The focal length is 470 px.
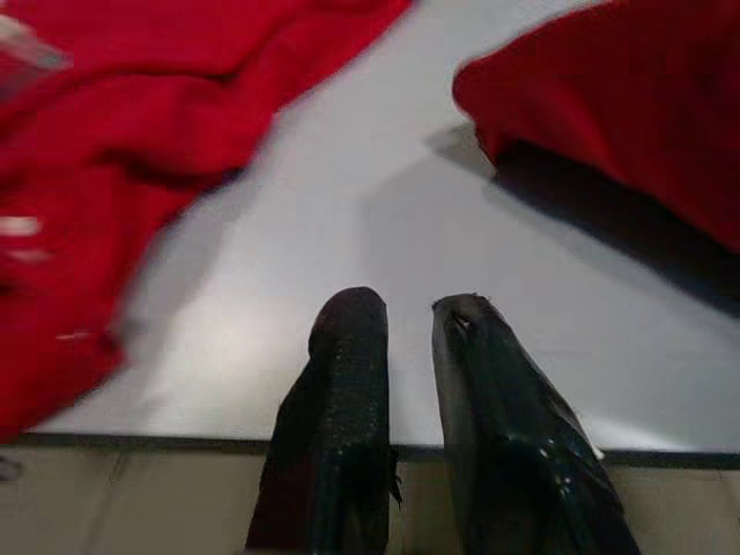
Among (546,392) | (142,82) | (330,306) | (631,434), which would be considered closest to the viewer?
(546,392)

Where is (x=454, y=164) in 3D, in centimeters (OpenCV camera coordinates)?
(5.0, -6.9, 29.1)

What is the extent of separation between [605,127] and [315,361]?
0.592ft

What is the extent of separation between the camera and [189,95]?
0.265m

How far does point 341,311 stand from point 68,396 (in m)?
0.148

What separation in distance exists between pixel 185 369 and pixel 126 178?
0.308ft

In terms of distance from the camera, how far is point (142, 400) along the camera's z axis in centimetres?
18.8

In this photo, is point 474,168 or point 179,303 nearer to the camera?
point 179,303

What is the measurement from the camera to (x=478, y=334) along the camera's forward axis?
0.073 meters

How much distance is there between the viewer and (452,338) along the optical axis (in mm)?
75

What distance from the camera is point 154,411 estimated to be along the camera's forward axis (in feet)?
0.609

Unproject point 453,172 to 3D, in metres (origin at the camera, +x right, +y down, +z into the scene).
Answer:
(0.048, -0.063, 0.286)

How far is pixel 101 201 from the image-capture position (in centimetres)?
20.2

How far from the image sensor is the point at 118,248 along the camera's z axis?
0.199 meters

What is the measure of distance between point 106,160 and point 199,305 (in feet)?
0.258

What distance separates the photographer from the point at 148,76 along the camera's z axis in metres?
0.260

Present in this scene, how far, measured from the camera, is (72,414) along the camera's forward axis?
0.612 feet

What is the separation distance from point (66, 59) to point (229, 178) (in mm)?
102

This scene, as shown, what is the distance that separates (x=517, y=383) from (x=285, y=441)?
1.28 inches

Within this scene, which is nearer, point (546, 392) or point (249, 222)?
point (546, 392)

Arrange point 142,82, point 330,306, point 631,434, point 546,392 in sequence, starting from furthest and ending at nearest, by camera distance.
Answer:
point 142,82 → point 631,434 → point 330,306 → point 546,392

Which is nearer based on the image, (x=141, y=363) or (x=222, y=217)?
(x=141, y=363)

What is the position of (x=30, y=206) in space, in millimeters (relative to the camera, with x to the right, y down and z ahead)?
(-143, -29, 195)
